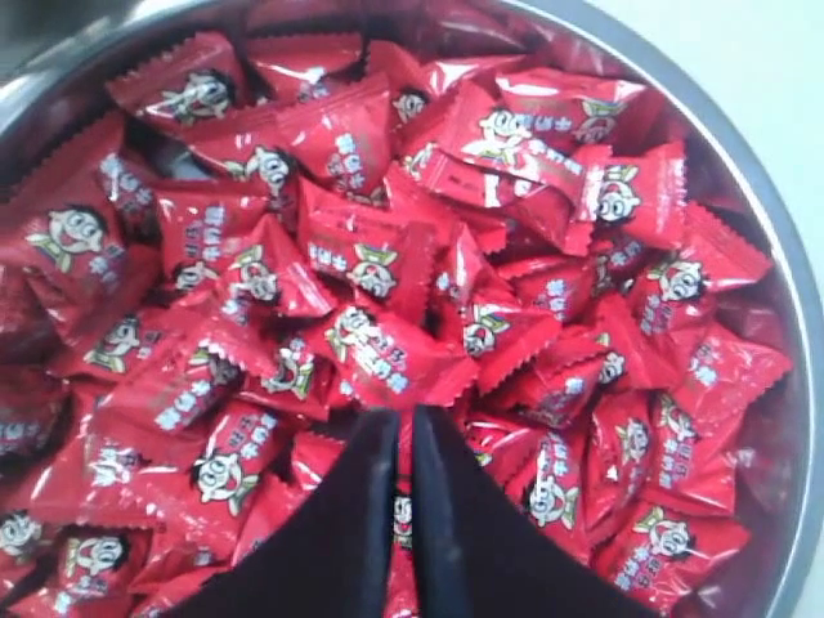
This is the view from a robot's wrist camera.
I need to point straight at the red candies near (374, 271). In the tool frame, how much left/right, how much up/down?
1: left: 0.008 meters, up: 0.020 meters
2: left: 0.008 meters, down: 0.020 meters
1
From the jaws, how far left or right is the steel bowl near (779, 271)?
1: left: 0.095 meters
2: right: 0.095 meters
2
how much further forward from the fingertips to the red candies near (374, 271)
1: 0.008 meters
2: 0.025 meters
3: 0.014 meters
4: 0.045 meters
4
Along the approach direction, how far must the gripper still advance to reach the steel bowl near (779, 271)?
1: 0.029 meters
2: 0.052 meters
2
